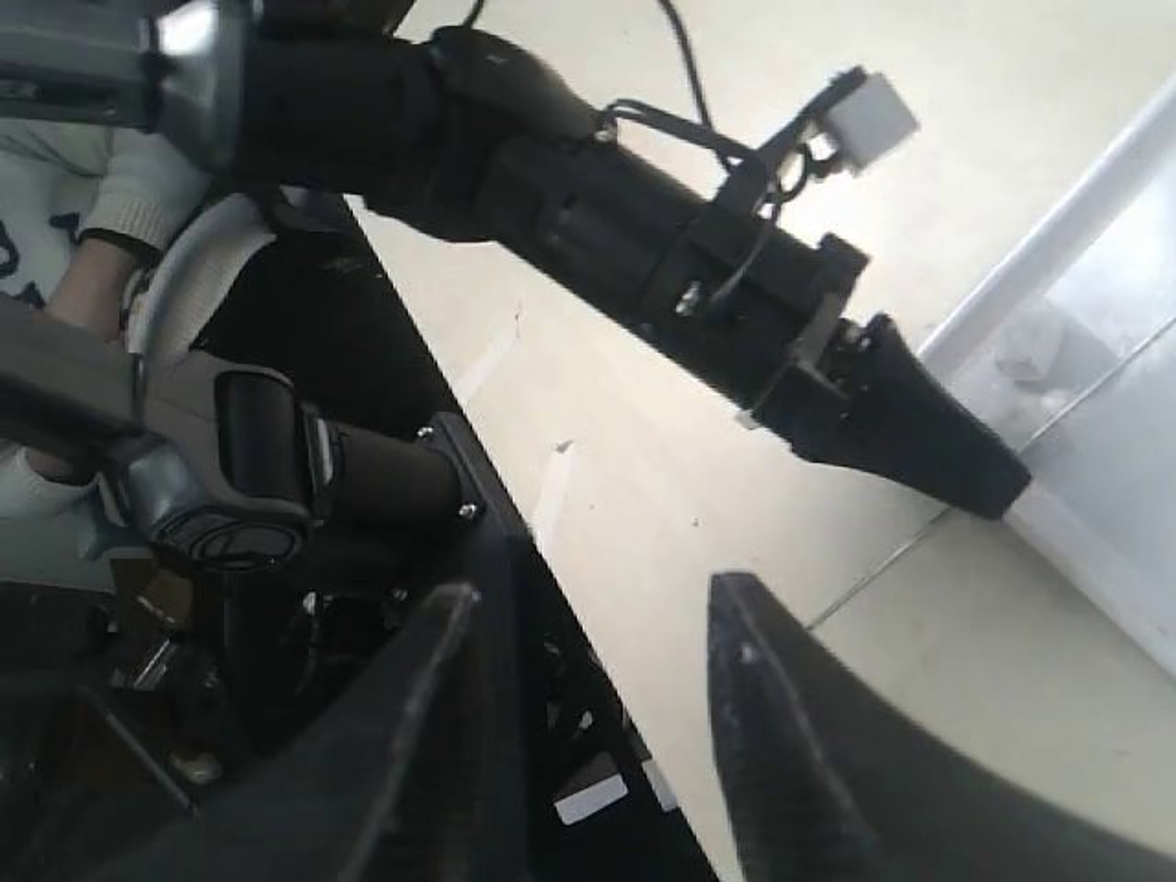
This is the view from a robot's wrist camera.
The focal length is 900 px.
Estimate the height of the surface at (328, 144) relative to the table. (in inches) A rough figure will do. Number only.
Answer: 10
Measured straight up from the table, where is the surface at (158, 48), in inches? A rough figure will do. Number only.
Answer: 11
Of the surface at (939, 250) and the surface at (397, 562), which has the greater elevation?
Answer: surface at (397, 562)
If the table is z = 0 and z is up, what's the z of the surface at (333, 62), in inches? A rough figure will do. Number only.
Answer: 10
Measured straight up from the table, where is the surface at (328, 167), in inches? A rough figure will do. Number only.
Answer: 10
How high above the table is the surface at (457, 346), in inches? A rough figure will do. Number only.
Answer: 0
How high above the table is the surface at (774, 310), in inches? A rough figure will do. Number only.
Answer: 6
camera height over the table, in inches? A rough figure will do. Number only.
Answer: 14
